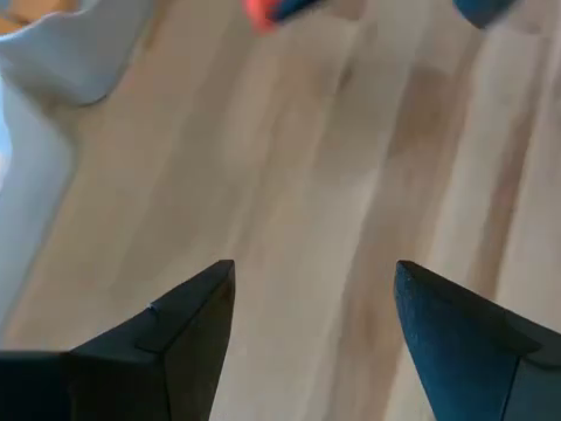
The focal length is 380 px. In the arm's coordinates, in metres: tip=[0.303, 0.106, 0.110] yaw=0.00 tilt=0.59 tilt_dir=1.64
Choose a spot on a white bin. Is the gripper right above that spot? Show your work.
White bin: at (1, 124)
Spot straight below the gripper: (314, 293)
Error right in the picture: about -0.150 m
Error up in the picture: about 0.078 m
Picture right, in the arm's axes = (cos(yaw), sin(yaw)) = (cos(0.00), sin(0.00)) = (1.000, 0.000)
Picture up, in the arm's axes = (-sin(yaw), cos(yaw)) = (0.000, 1.000)
Move = error right * picture right + error up * picture up = -0.150 * (1.000, 0.000) + 0.078 * (0.000, 1.000) = (-0.150, 0.078) m
Goal = tip + move = (0.303, 0.106) + (-0.150, 0.078) = (0.153, 0.184) m
Distance to move = sqrt((-0.150)^2 + 0.078^2) = 0.169 m
Lined up (within 0.02 m)? 0.169 >= 0.02, so no
